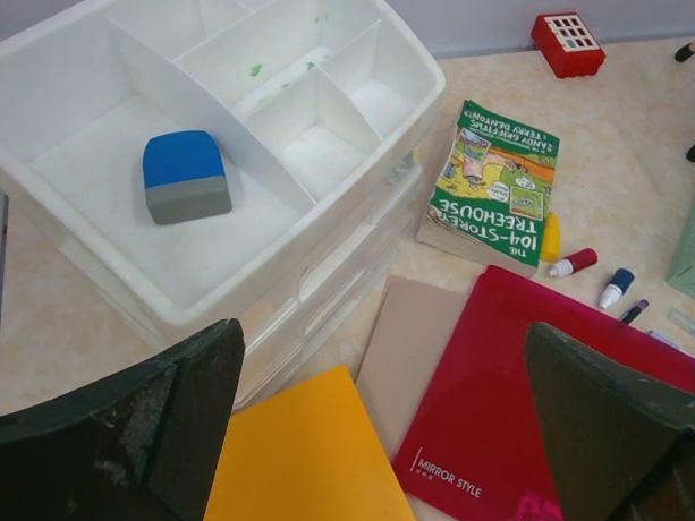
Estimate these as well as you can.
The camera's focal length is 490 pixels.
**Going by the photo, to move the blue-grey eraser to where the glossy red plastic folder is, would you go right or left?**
right

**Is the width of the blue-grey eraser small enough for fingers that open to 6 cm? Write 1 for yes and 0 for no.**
1

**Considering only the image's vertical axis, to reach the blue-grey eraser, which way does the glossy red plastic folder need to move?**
up

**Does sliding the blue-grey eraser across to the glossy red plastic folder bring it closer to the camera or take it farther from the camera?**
farther

